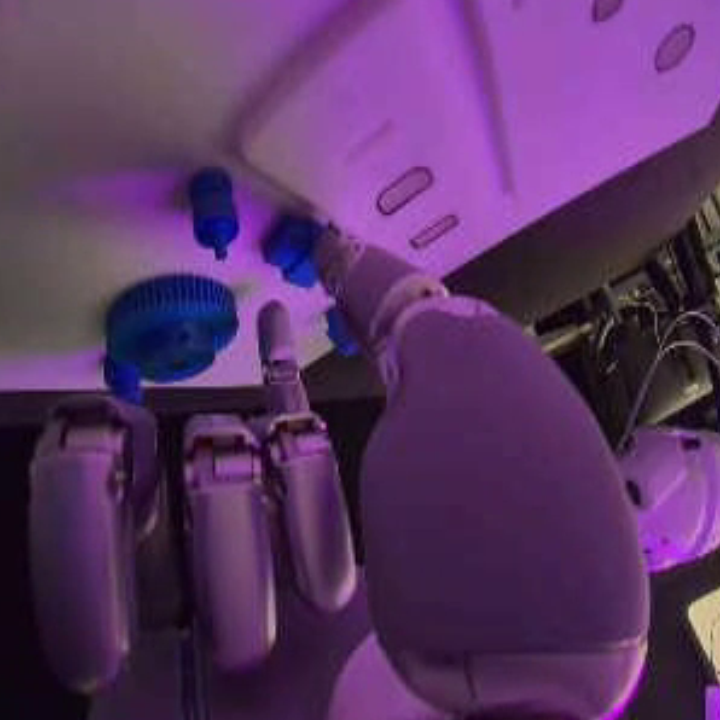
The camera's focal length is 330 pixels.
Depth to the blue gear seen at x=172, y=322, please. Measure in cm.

From the lens, the blue gear seen at x=172, y=322 is about 12.0 cm away.

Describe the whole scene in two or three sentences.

A robotic hand with jointed fingers and a large thumb reaches towards several small plastic parts, including a round toothed one, on a pale surface. Purple light tints the scene, and a pale panel with rounded slots lies at the upper right. Wires and machinery are visible in the darker background on the right.

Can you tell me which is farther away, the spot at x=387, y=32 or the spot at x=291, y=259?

For the spot at x=387, y=32 versus the spot at x=291, y=259, the deeper object is the spot at x=291, y=259.

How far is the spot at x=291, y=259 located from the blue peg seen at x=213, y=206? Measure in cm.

Straight-line distance, the spot at x=291, y=259 to the blue peg seen at x=213, y=206: 4.1 cm.

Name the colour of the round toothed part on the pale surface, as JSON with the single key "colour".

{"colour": "blue"}

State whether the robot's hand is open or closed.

The hand is partly open, with a gap between its thumb and fingers.

